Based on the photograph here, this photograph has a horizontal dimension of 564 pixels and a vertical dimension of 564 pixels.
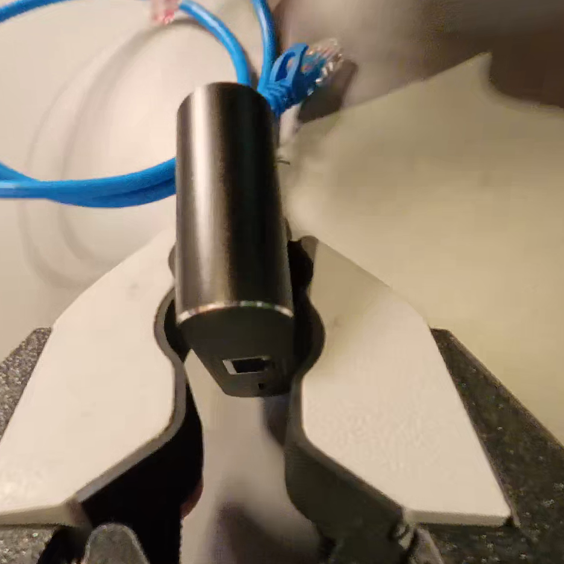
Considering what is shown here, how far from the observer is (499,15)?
0.554 ft

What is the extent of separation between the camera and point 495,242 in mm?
145

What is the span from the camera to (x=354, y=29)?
189 millimetres

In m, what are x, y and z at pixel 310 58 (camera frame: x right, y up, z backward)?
(0.009, 0.082, -0.180)

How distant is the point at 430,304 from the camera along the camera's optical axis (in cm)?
14.5

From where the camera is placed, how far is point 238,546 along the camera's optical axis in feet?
0.459

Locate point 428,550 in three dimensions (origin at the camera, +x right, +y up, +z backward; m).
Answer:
(0.018, -0.033, -0.061)

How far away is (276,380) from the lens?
4.37 inches

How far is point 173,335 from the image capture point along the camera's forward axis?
98 mm

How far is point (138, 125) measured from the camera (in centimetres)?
21.4

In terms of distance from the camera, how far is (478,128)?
158 mm

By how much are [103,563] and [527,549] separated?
5.1 cm

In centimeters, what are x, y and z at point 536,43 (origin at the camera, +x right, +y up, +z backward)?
(7.9, 7.6, -16.1)
